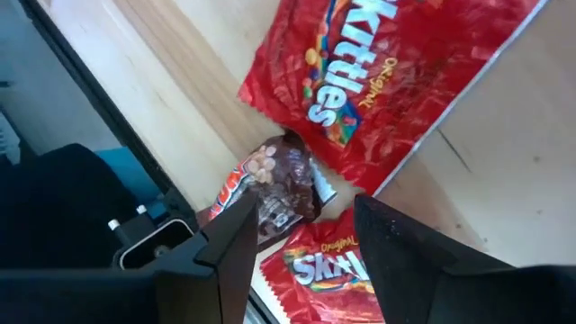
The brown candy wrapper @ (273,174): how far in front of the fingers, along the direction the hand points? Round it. about 1 cm
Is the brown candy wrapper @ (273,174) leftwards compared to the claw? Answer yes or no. yes
